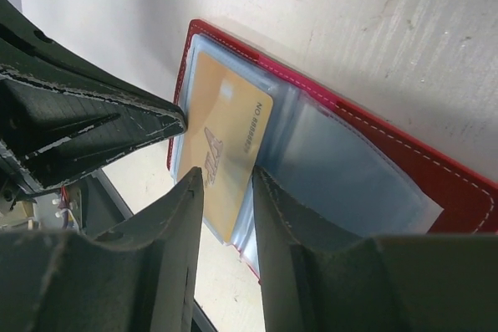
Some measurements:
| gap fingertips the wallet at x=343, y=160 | 52 mm |
